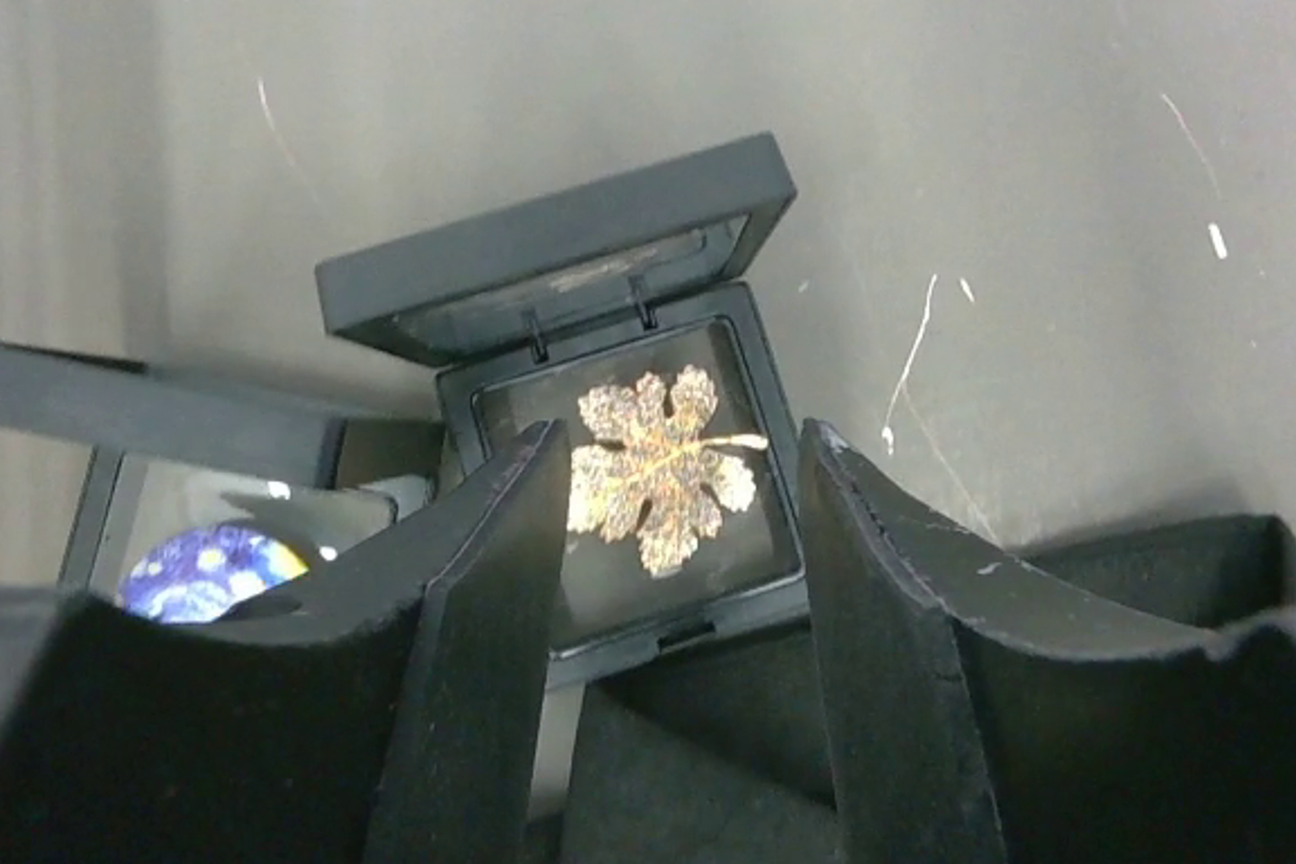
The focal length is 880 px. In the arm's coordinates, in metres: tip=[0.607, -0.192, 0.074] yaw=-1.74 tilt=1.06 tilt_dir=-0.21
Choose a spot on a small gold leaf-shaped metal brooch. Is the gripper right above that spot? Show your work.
Small gold leaf-shaped metal brooch: at (649, 462)
Spot straight below the gripper: (669, 453)
Error right in the picture: about -0.004 m
Error up in the picture: about -0.002 m
Picture right, in the arm's axes = (cos(yaw), sin(yaw)) = (cos(-1.74), sin(-1.74)) = (-0.168, -0.986)
Picture up, in the arm's axes = (-sin(yaw), cos(yaw)) = (0.986, -0.168)
Move = error right * picture right + error up * picture up = -0.004 * (-0.168, -0.986) + (-0.002) * (0.986, -0.168) = (-0.001, 0.004) m
New position = tip + move = (0.607, -0.192) + (-0.001, 0.004) = (0.606, -0.188) m
Length of the move = sqrt((-0.001)^2 + 0.004^2) = 0.004 m
Lined up (within 0.02 m)? 0.004 < 0.02, so yes
